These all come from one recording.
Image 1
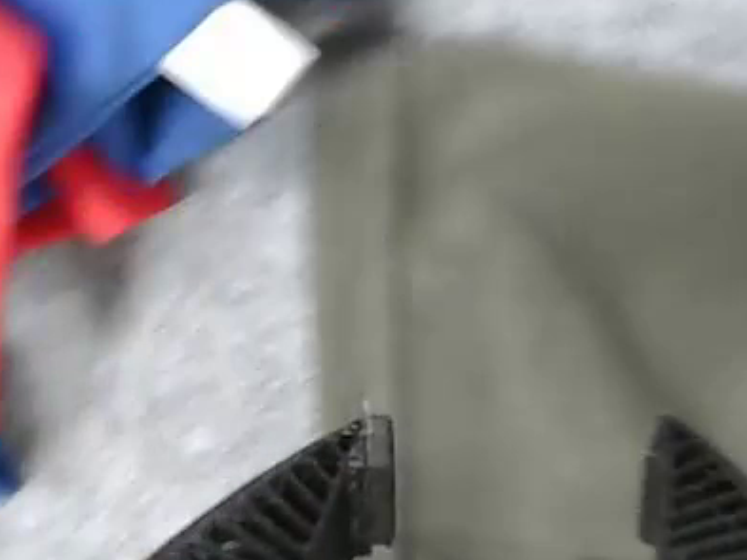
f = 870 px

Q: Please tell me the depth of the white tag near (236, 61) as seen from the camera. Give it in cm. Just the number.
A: 12.9
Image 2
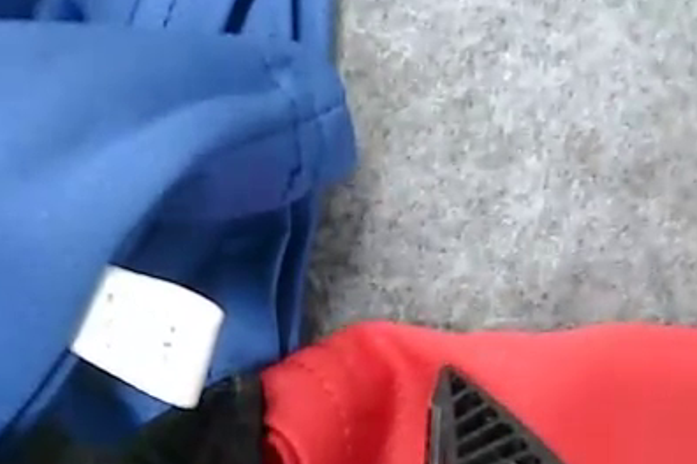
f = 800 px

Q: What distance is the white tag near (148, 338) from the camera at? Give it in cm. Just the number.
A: 9.2
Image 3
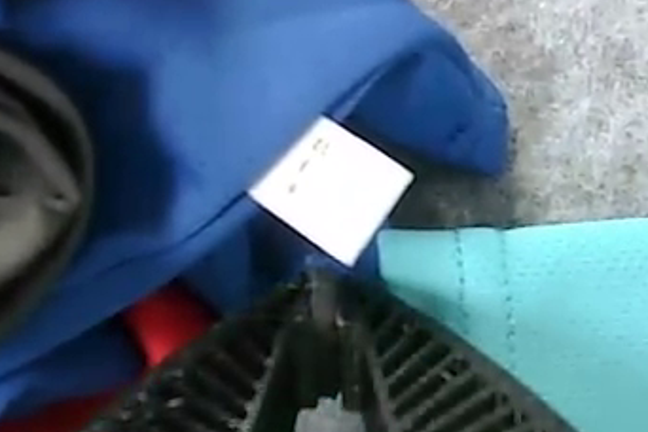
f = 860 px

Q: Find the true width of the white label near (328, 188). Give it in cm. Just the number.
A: 1.5
